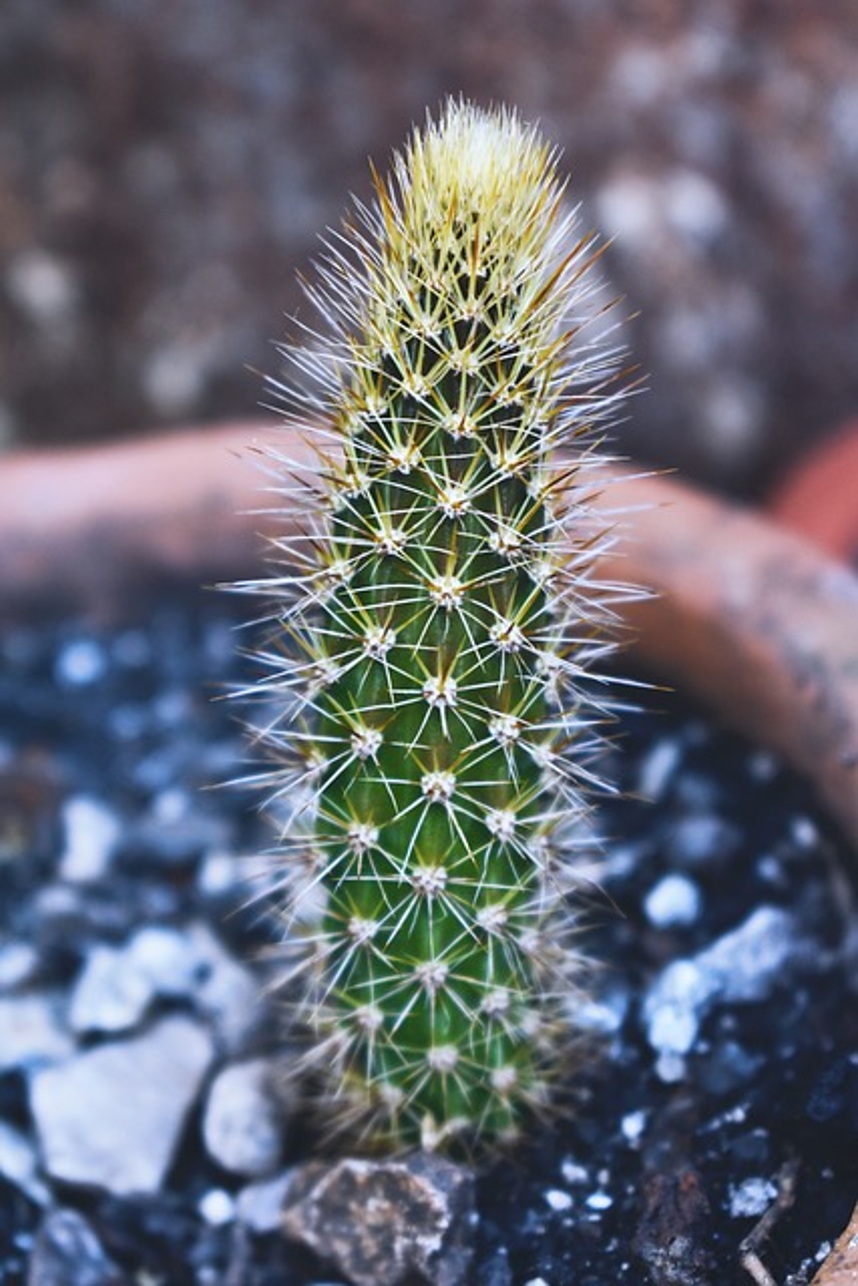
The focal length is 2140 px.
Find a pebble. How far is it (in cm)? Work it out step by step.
Position in the image: (123, 1108)
Edge pixels: (49, 1172), (205, 1031)
Apparent span = sqrt((205 - 49)^2 + (1172 - 1031)^2) = 210 px
Real span ≈ 1.9 cm
Depth = focal length * real span / apparent span = 2140 * 1.9 / 210 = 19.4 cm
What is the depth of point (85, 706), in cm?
24.5
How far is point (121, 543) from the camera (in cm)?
24.4
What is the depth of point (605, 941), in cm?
20.2
